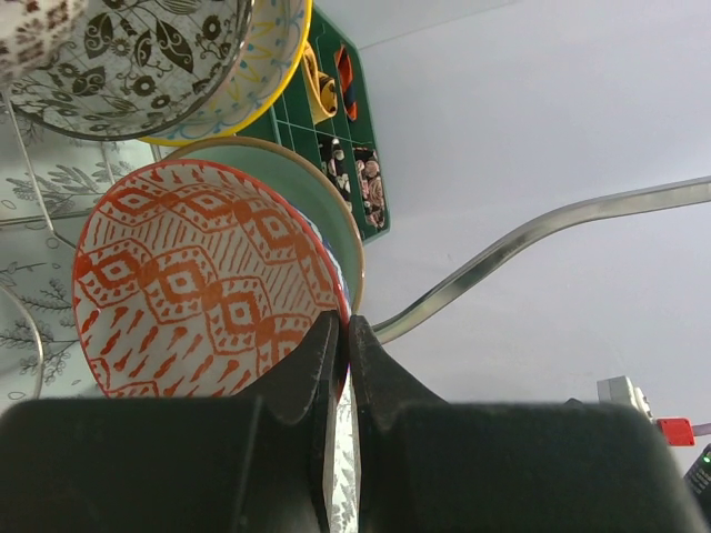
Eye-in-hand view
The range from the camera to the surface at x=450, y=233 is 603 millimeters.
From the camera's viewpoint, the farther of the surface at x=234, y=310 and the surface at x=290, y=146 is the surface at x=290, y=146.
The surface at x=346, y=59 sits 534 millimeters from the camera.
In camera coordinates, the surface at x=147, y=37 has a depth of 203 millimeters.
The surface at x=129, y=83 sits 202 millimeters from the camera.
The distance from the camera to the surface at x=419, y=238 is 615 millimeters.
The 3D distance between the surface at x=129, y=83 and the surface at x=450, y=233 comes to 471 millimeters.
